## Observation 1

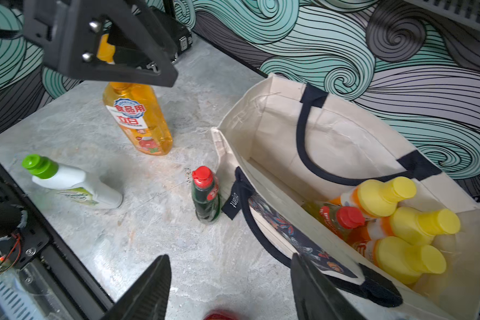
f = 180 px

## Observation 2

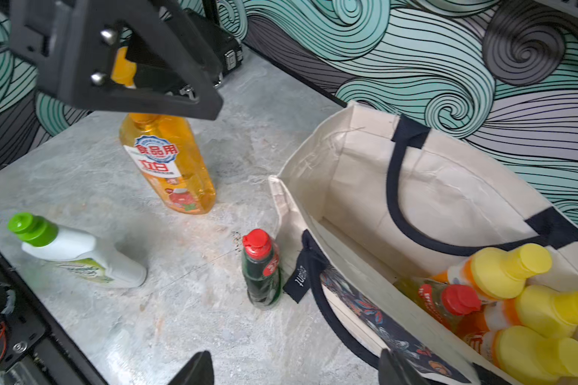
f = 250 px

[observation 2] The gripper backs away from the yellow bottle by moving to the left.
